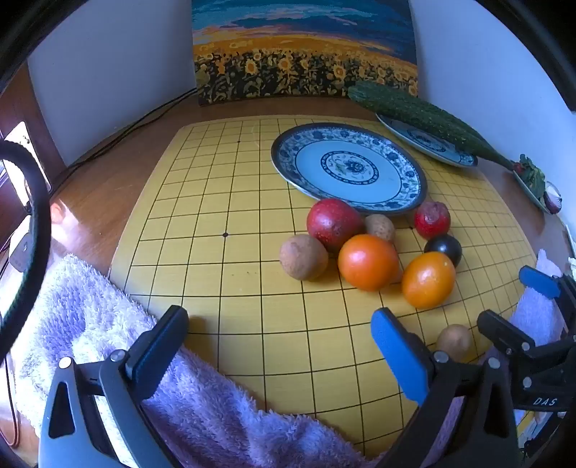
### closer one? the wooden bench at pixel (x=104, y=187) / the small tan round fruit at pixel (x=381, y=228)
The small tan round fruit is in front.

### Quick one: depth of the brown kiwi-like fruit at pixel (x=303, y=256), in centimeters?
Close to 11.1 cm.

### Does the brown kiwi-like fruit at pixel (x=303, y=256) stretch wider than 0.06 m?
No

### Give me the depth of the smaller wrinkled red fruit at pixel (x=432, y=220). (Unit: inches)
Estimated at 5.0 in.

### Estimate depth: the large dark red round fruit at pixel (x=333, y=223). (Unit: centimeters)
11.8 cm from the camera.

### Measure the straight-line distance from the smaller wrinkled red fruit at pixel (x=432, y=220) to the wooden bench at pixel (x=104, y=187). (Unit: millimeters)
I get 327 mm.

